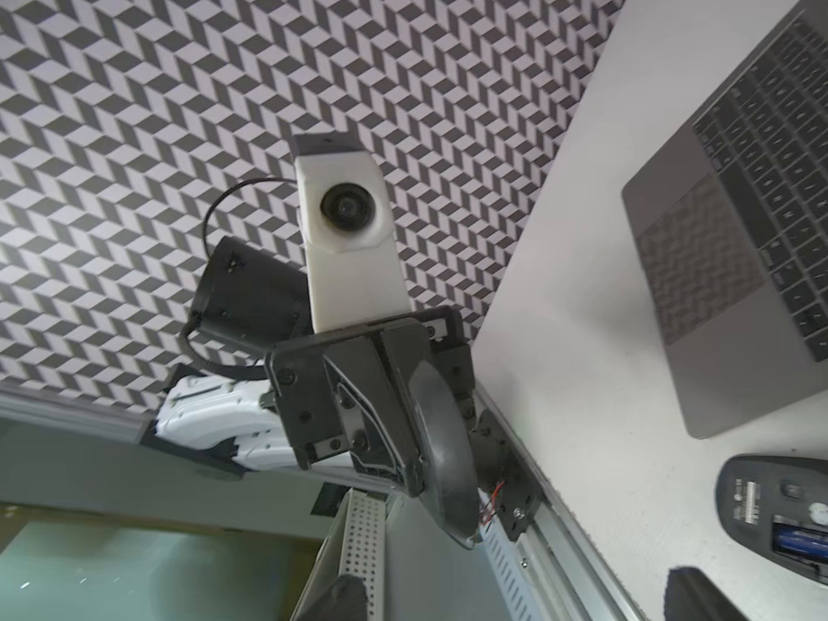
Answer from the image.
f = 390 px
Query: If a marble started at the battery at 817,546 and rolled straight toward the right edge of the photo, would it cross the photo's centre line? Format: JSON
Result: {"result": "no"}
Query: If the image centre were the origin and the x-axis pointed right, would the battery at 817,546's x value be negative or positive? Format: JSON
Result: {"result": "positive"}
